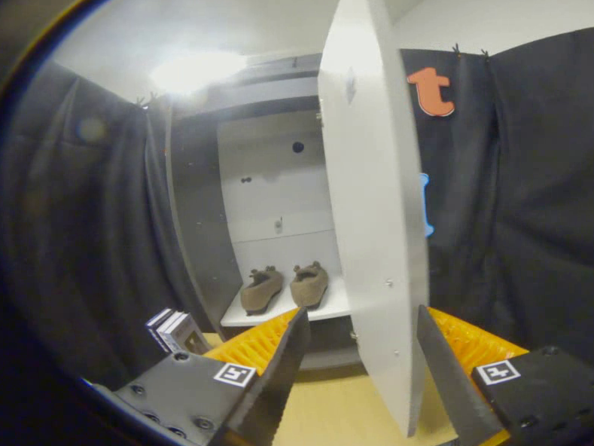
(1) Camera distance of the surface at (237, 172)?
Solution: 77.3 cm.
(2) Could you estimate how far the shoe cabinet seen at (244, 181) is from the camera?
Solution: 77.6 cm.
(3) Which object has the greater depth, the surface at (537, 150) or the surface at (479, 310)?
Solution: The surface at (479, 310).
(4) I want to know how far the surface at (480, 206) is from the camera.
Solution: 72.8 cm.
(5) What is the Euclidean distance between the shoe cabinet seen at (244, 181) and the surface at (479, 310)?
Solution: 114.8 cm.
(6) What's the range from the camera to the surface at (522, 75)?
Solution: 42.4 cm.
